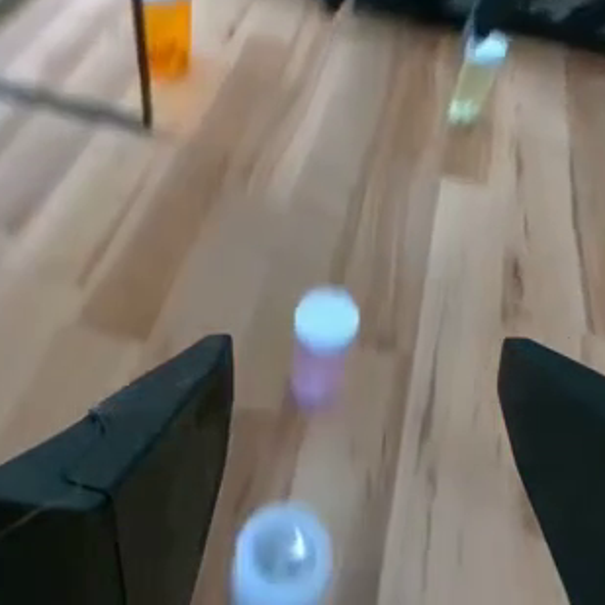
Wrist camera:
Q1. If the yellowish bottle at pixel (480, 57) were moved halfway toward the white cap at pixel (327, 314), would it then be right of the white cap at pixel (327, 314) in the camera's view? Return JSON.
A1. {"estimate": "yes"}

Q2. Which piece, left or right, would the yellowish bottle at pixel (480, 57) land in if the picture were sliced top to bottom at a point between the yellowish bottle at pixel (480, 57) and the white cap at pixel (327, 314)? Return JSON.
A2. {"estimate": "right"}

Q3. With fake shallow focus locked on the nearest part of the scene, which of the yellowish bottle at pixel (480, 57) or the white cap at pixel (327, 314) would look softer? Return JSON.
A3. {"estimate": "the yellowish bottle"}

